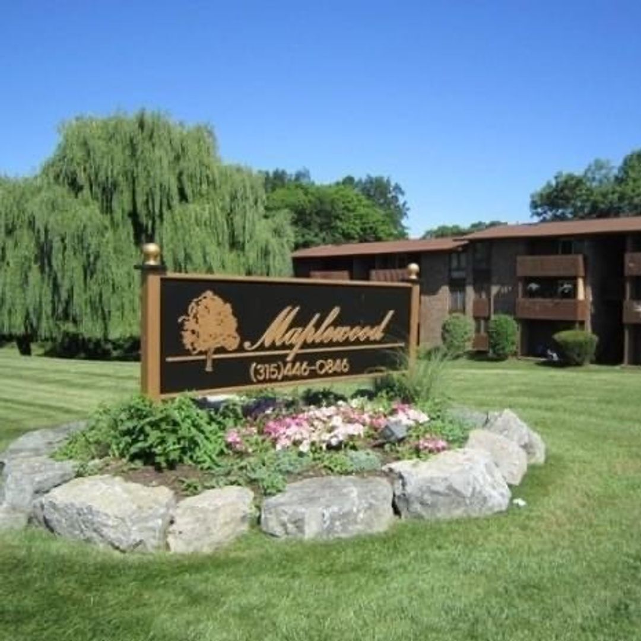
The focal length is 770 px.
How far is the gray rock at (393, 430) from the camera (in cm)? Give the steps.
Edge pixels: (380, 432), (407, 432)
Actual span ≈ 22.8 cm
Span in the image = 407 − 380 = 27 px
Distance = focal length × actual span ÷ span in the image = 770 × 22.8 ÷ 27 = 650.2 cm
